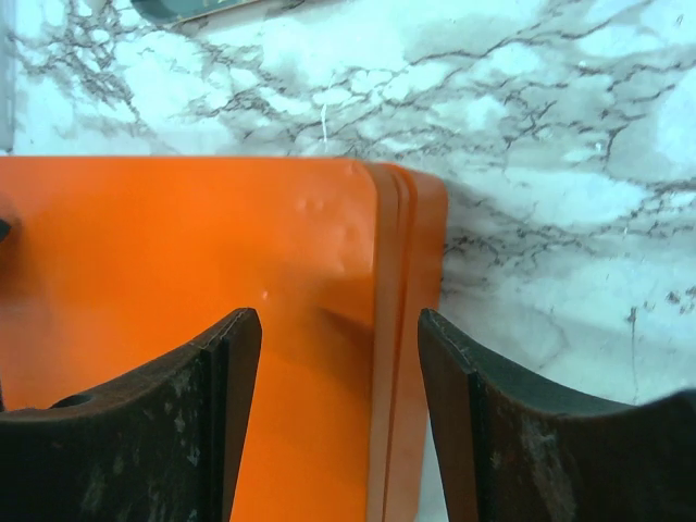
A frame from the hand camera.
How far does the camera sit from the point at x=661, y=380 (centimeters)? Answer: roughly 17.8 cm
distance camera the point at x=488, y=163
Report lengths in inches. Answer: roughly 7.9 in
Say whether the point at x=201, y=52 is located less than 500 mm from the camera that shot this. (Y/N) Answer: Y
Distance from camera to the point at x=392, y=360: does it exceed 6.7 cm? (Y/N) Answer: Y
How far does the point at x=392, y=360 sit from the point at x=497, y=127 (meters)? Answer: roughly 0.118 m
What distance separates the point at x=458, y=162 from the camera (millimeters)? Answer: roughly 208 mm
